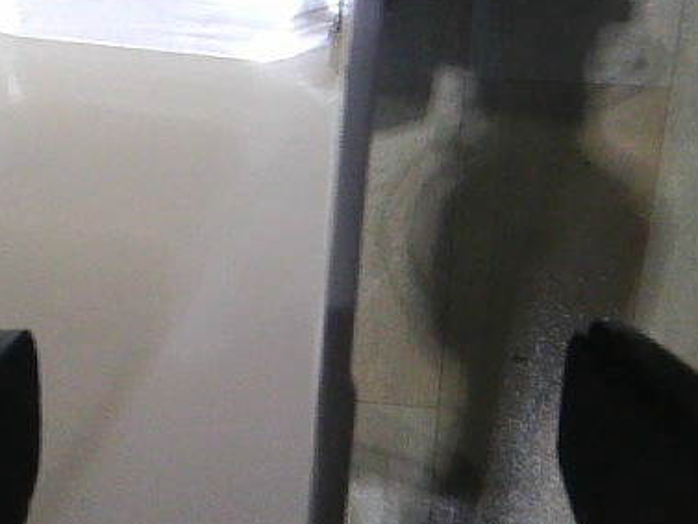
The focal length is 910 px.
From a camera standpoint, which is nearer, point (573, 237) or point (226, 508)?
point (226, 508)

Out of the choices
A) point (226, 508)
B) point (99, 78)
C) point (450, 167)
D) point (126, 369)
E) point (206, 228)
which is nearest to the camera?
point (226, 508)

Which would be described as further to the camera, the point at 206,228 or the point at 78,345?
the point at 206,228

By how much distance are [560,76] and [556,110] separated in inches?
0.88

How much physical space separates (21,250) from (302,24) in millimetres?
289

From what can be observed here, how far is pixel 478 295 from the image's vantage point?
66.6 centimetres

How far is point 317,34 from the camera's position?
0.573 meters

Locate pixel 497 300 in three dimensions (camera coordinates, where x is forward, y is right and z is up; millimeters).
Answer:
(666, 105, -27)

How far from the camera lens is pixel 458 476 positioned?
2.376 feet

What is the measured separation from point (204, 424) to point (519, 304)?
42.9 centimetres

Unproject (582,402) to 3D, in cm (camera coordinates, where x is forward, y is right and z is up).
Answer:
(11.7, 2.9, -1.7)

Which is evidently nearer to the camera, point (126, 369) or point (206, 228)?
point (126, 369)

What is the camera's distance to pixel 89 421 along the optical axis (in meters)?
0.269

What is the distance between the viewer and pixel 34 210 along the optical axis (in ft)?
1.219

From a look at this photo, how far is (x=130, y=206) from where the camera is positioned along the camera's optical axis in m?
0.384

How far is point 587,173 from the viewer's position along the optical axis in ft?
2.047

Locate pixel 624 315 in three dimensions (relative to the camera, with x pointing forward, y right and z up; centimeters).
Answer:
(66.3, 19.3, -3.6)

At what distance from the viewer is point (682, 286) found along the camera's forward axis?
652mm

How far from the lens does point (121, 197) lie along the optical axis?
1.290ft

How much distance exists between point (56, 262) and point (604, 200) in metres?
0.409

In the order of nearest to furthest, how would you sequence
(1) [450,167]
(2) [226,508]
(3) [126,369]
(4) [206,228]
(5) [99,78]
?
(2) [226,508] < (3) [126,369] < (4) [206,228] < (5) [99,78] < (1) [450,167]
